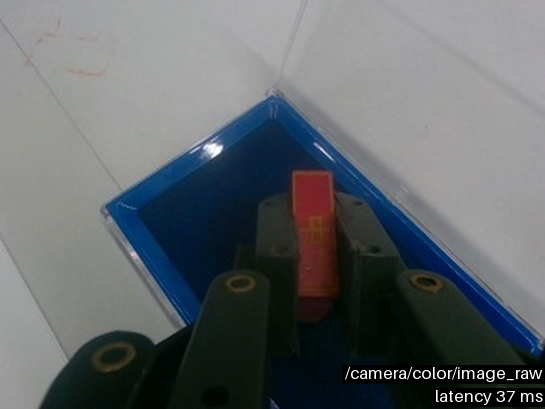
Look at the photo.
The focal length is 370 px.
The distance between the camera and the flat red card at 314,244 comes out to 92 millimeters.
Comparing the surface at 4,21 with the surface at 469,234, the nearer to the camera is the surface at 469,234.
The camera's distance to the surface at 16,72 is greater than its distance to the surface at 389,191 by 32 millimeters.
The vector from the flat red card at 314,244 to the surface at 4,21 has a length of 222 millimeters.
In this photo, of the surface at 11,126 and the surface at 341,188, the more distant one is the surface at 11,126.
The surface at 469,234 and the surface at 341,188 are 56 millimeters apart.
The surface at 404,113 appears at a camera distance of 172 millimeters.
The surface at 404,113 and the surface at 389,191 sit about 43 millimeters from each other.
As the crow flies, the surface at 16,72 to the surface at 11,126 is 35 millimeters.
